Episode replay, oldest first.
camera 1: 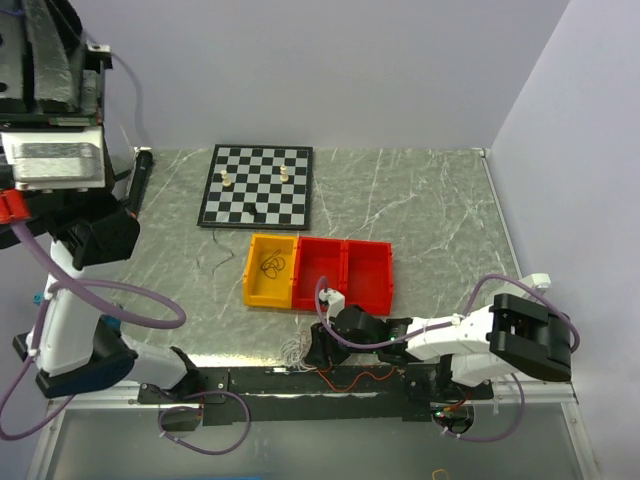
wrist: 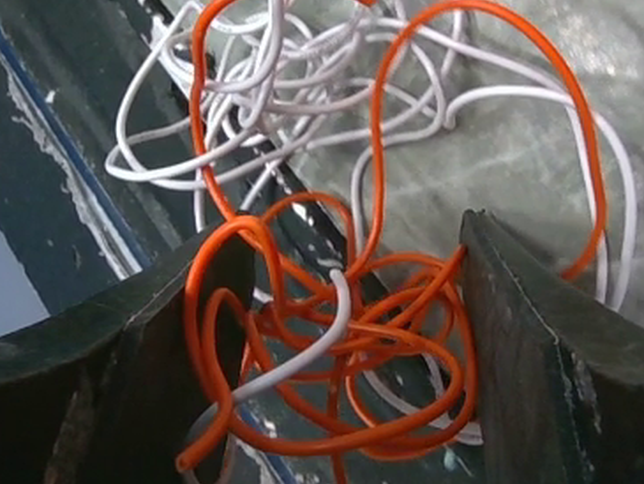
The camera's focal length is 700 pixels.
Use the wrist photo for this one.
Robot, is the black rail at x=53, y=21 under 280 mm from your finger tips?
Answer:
Yes
